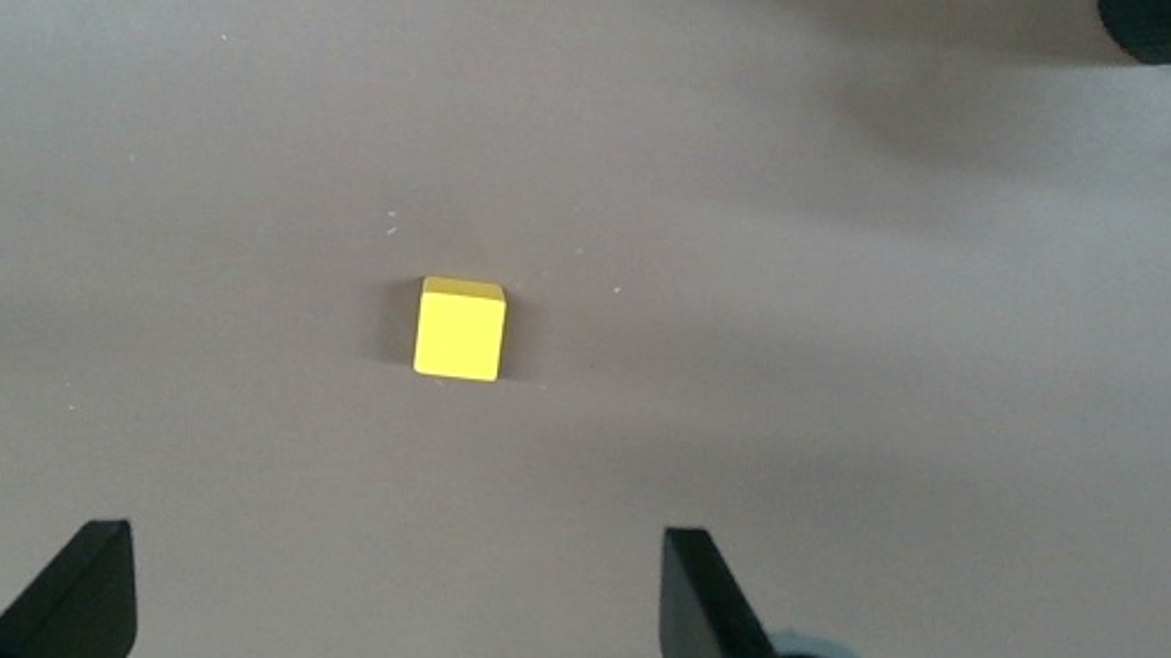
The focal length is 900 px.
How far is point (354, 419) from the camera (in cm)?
58.6
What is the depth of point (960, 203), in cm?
56.8
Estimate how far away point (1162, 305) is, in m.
0.578
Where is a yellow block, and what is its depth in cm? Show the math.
Position in the image: (463, 312)
Endpoints: (454, 378), (465, 283)
Apparent span = sqrt((465 - 454)^2 + (378 - 283)^2) = 96 px
Physical span: about 5.6 cm
Distance = focal length * physical span / apparent span = 900 * 5.6 / 96 = 52.5 cm
